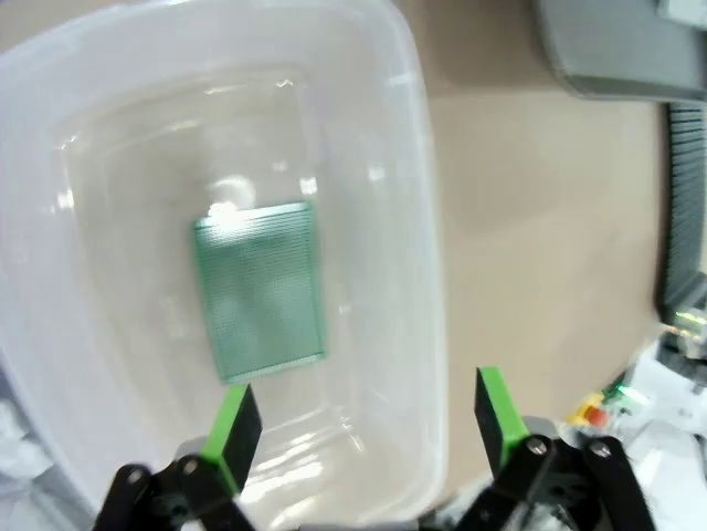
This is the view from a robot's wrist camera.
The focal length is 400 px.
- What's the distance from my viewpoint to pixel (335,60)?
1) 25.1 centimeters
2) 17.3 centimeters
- 1) 25.1 centimeters
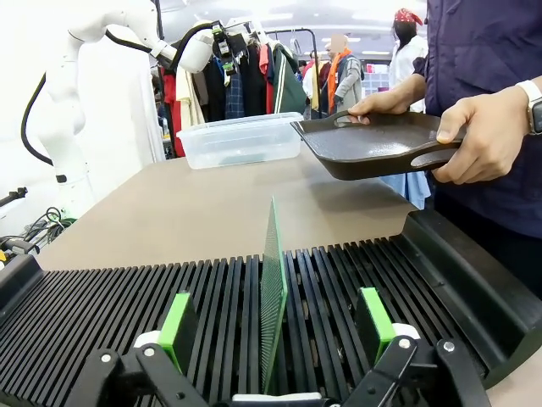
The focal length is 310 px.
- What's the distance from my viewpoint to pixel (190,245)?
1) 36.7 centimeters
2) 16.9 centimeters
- 1) 36.7 centimeters
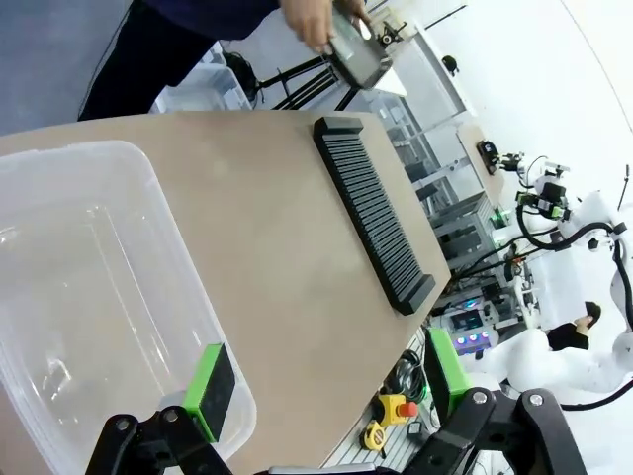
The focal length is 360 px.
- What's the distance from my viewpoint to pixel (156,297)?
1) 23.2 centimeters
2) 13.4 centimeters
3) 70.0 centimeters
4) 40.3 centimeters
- 4) 40.3 centimeters
